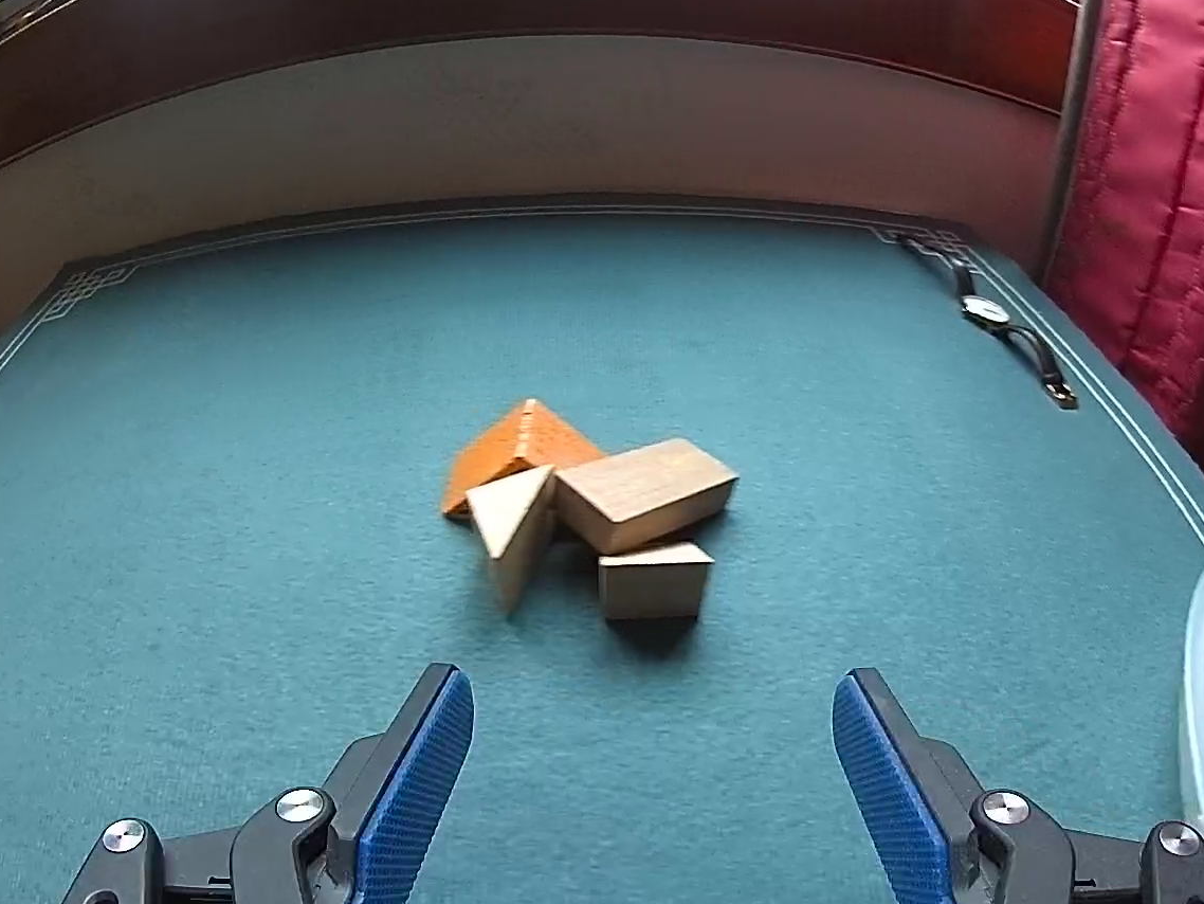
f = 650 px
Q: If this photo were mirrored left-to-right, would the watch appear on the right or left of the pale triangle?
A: left
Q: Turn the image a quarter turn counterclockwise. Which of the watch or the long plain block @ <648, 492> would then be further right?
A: the long plain block
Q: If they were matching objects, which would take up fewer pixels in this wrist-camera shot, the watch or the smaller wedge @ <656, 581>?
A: the watch
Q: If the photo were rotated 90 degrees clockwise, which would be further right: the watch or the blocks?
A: the watch
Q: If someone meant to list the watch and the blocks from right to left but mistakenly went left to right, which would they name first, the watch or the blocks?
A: the blocks
